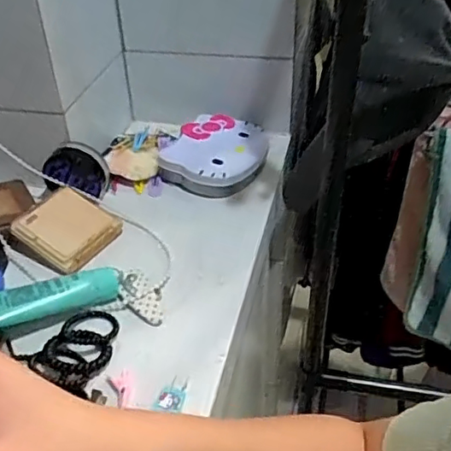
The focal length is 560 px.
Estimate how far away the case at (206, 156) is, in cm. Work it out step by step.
Endpoints: (158, 153), (268, 153)
True size ≈ 11.9 cm
Size in the image = 268 - 158 = 110 px
Distance = focal length × true size / size in the image = 560 × 11.9 / 110 = 60.6 cm
